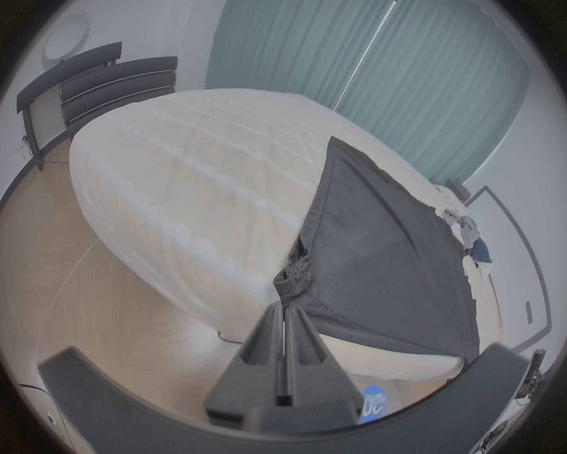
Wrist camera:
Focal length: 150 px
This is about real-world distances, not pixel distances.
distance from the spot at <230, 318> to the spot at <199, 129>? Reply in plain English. Taking depth into account, the spot at <230, 318> and the spot at <199, 129> are 27.8 cm apart.
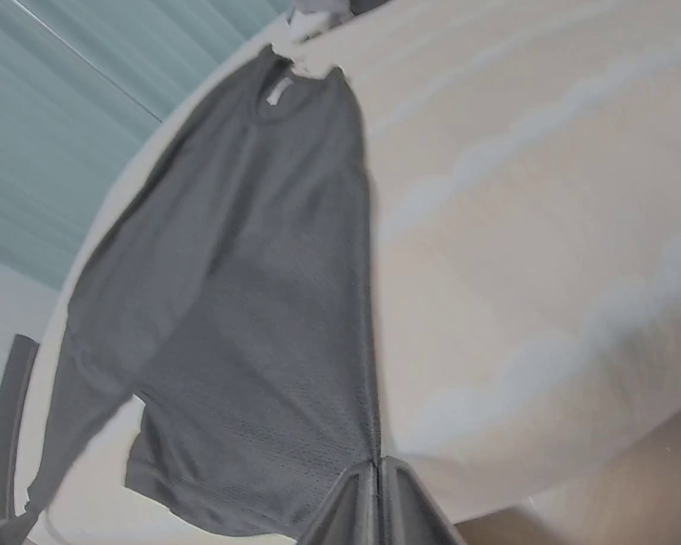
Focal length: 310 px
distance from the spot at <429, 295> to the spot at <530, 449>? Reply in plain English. Taking depth into account, the spot at <429, 295> and the spot at <530, 449> are 5.7 cm apart.
